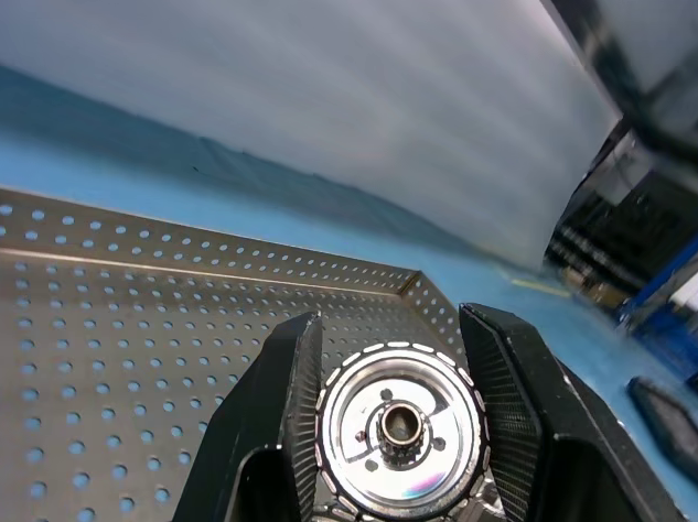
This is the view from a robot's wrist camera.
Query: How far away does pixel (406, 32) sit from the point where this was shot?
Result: 0.565 m from the camera.
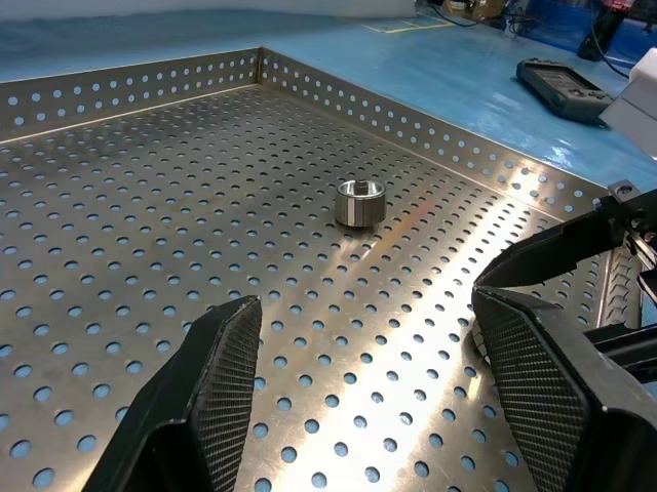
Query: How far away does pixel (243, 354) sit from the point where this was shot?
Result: 0.088 m from the camera.
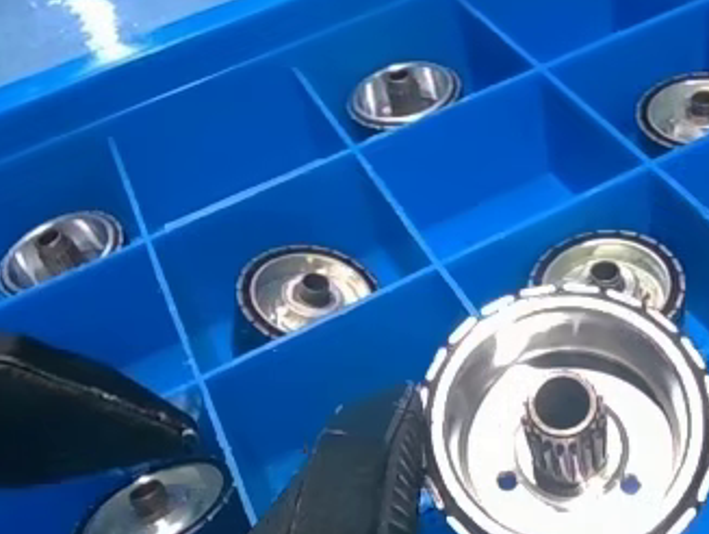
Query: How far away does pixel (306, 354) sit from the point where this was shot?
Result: 0.185 m from the camera.
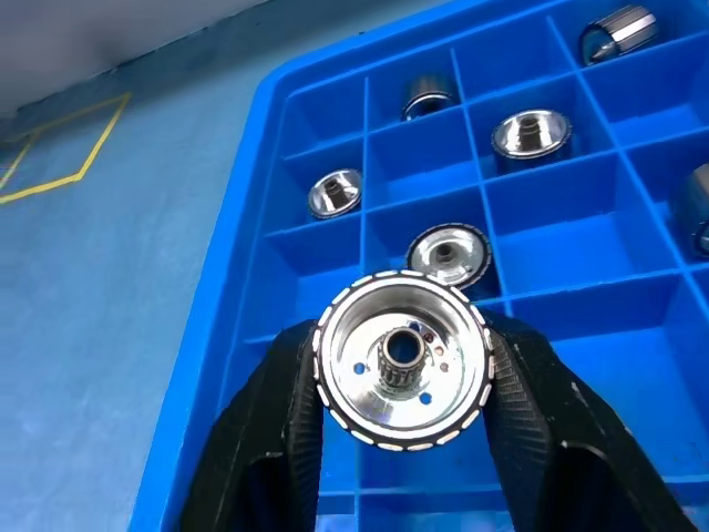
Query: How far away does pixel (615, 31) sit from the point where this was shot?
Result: 0.179 m from the camera.
